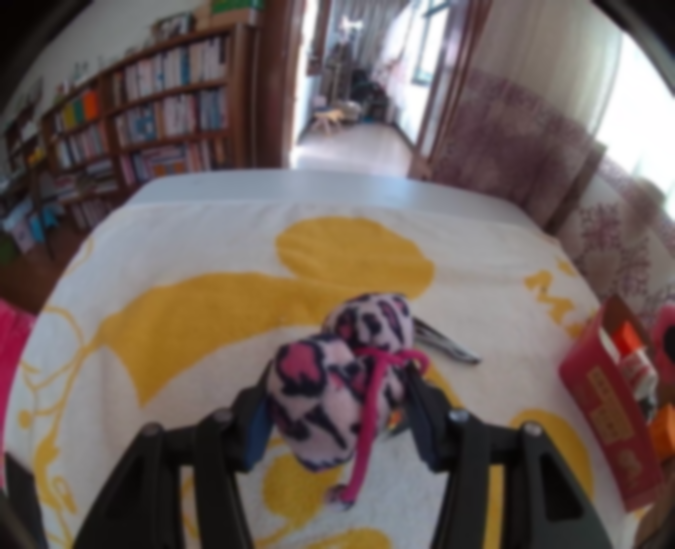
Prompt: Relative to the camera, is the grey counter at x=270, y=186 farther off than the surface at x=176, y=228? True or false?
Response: true

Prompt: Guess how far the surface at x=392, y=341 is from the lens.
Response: 10.6 cm

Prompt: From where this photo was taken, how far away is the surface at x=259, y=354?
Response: 17.2 cm

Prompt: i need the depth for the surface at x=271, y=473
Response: 11.9 cm

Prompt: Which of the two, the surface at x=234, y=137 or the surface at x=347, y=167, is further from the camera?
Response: the surface at x=347, y=167

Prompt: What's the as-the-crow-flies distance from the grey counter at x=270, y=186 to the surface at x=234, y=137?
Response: 85.2 cm

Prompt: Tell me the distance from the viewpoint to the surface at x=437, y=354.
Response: 18.9 cm

